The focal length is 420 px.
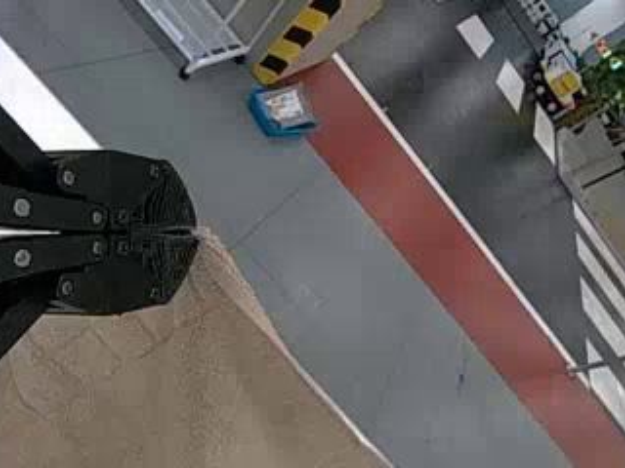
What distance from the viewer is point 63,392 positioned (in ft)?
1.084

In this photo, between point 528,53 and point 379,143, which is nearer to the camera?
point 379,143

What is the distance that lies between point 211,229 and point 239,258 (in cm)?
14.1

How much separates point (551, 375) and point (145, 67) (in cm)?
300.0

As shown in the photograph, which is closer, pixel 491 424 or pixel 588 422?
pixel 491 424

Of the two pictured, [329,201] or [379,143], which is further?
[379,143]

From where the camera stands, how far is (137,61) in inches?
65.13

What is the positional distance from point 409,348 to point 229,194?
3.469 ft

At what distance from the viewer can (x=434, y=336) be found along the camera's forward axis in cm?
209.3

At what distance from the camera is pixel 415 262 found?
228.9 cm

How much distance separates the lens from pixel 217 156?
170.0 centimetres

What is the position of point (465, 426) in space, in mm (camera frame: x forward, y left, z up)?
(1939, -721, -905)

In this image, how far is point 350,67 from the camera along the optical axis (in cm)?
287.5

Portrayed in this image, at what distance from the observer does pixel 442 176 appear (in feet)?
10.011

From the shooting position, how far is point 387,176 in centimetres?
252.8

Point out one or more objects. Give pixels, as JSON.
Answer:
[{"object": "towel", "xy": [149, 389]}]

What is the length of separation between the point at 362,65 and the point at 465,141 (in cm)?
131.9

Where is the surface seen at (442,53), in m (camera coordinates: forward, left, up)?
(4.539, -1.428, 1.985)
